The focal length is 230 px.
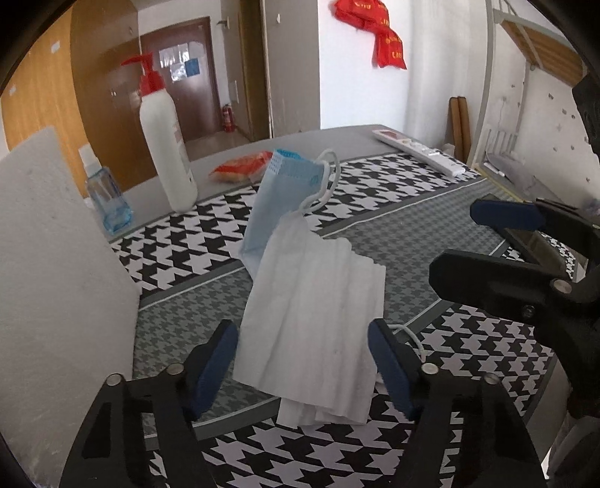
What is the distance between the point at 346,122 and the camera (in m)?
1.21

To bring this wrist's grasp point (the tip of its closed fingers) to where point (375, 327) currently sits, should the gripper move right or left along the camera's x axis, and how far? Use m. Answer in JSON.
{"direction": "right", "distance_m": 0.034}

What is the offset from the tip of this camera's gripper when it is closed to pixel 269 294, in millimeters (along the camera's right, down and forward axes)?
(-19, -16, 3)

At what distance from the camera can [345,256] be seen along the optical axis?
0.16m

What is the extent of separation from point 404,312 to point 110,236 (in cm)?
34.6

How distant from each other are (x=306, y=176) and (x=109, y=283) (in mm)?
156

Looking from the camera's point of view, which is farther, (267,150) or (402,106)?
(402,106)

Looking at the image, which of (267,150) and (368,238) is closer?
(368,238)

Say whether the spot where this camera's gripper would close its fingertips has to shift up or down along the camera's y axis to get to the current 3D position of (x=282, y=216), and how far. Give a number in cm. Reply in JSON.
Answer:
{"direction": "up", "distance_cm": 6.5}

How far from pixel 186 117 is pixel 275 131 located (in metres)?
2.03

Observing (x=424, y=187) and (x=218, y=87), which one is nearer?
(x=424, y=187)

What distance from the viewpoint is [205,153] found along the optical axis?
2.45 meters

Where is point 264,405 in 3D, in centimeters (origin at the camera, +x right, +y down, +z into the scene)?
(-2.1, 8.3, 11.4)

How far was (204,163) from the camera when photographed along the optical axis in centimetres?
34.3

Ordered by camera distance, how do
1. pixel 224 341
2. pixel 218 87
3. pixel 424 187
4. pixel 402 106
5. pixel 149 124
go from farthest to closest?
pixel 218 87, pixel 402 106, pixel 424 187, pixel 149 124, pixel 224 341

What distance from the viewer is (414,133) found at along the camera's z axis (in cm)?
148.1

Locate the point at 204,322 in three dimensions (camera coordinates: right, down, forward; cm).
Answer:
(-7.0, 4.4, 15.2)

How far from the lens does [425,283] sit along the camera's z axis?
0.17 meters

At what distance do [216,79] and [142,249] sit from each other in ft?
11.98

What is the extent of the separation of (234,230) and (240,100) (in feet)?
9.81

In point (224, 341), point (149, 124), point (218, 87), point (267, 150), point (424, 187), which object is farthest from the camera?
point (218, 87)

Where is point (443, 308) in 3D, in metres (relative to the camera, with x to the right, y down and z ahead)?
(0.107, 0.036, 0.149)

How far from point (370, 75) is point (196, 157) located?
7.204 ft

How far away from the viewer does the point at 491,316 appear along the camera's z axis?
138mm

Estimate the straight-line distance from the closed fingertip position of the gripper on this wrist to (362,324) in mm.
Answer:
38

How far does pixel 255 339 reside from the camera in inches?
4.68

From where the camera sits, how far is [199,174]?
12.36 inches
